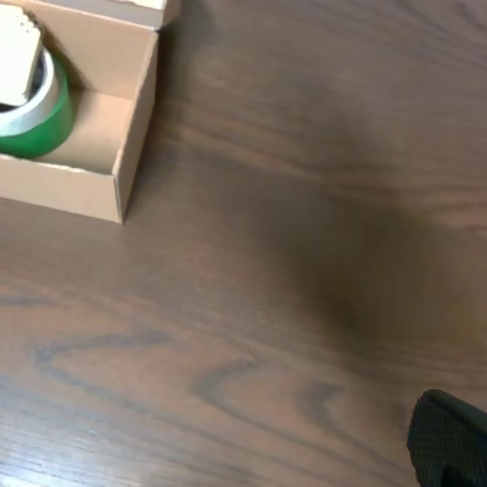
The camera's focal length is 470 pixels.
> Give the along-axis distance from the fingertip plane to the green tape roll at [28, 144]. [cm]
33
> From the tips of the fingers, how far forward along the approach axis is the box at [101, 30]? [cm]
35
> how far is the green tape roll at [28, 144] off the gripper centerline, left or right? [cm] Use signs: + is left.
+14
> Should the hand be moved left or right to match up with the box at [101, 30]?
left
